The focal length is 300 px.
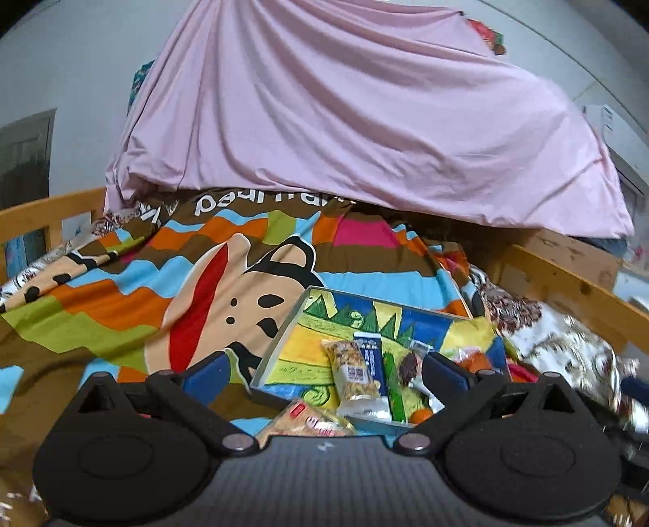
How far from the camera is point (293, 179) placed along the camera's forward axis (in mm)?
689

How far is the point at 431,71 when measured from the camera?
60.9 cm

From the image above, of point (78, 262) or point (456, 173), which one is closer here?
point (78, 262)

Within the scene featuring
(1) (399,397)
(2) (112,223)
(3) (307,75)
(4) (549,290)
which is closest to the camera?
(1) (399,397)

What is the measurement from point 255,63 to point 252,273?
0.67m

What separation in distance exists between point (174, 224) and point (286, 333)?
13.43 inches

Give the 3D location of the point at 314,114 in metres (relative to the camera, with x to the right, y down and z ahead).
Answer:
(-0.031, -0.441, 0.706)

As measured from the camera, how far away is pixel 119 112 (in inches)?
32.67

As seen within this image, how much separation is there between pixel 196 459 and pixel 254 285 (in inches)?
18.87

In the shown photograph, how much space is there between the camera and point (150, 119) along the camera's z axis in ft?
2.20

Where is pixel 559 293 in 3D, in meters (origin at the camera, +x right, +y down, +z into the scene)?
(0.512, 0.025, 0.517)

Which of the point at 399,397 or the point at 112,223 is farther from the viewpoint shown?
the point at 112,223

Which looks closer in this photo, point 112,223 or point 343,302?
point 343,302

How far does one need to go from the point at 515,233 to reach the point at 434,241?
243 millimetres

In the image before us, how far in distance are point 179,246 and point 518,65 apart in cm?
147.5

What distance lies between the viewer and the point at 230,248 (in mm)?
527

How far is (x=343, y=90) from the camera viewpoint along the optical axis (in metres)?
0.67

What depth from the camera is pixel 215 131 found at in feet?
2.45

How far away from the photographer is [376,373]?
41.4 cm

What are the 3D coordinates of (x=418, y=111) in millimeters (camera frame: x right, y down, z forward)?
(229, -424, 638)

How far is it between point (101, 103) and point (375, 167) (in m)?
1.14

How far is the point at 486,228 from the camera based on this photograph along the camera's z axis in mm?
808

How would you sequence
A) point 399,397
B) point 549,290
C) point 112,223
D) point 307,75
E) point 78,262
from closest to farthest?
1. point 399,397
2. point 78,262
3. point 549,290
4. point 112,223
5. point 307,75
